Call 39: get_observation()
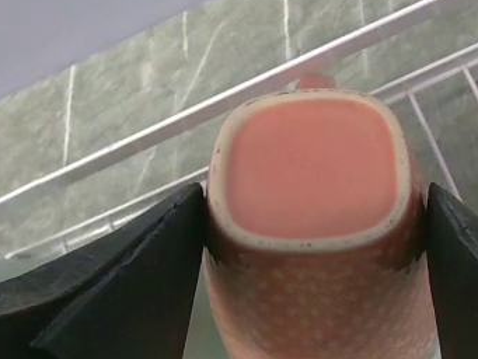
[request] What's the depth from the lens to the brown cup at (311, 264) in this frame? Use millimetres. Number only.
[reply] 124
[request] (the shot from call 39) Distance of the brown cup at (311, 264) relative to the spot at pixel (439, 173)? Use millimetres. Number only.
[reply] 170
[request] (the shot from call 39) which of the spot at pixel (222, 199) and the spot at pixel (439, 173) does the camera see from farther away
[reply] spot at pixel (439, 173)
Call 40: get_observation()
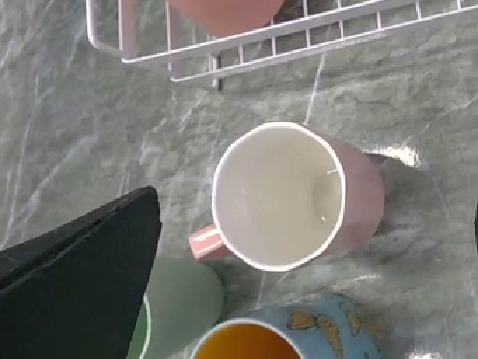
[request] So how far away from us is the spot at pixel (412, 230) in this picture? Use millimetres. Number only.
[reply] 376
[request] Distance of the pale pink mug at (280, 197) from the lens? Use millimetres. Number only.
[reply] 375
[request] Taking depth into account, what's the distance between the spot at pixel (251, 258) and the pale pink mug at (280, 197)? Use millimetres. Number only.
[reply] 73
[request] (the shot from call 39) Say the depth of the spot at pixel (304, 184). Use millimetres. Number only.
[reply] 128
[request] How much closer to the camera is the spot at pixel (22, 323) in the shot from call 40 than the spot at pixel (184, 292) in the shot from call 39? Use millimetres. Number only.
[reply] 28
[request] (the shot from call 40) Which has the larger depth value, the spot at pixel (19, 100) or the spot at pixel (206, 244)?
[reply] spot at pixel (19, 100)
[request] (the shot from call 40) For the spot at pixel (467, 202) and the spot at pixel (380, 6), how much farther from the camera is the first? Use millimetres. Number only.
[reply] 66
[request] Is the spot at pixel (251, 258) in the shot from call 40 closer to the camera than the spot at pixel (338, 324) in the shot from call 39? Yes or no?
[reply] no
